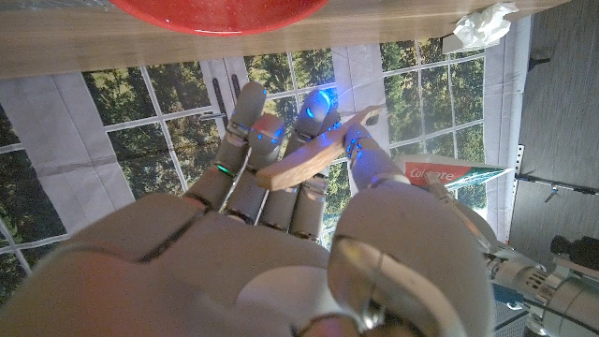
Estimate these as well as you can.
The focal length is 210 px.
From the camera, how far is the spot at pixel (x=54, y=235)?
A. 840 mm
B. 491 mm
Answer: B
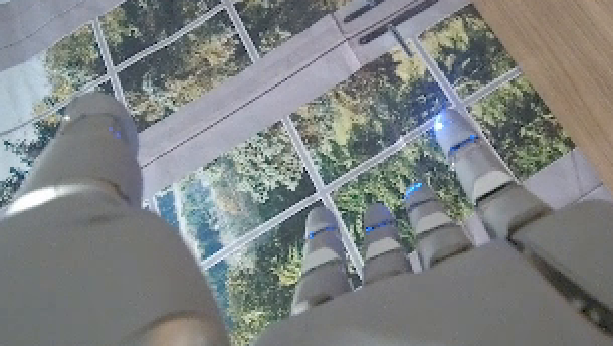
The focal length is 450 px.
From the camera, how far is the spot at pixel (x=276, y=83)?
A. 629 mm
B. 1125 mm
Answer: A
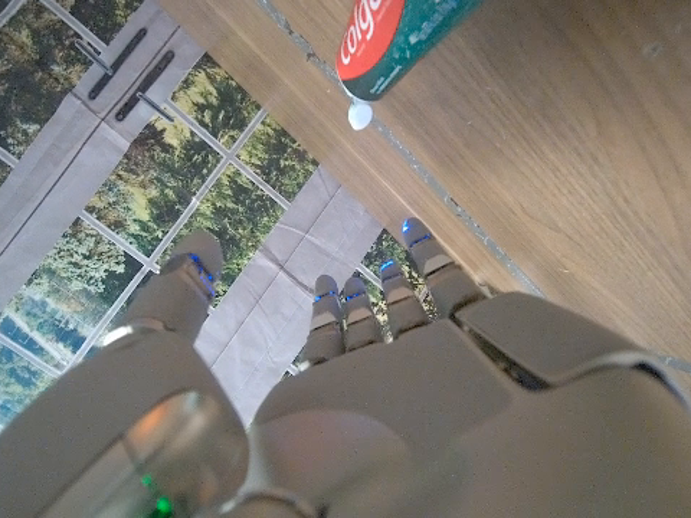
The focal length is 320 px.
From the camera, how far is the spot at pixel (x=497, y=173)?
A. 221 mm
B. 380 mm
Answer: A
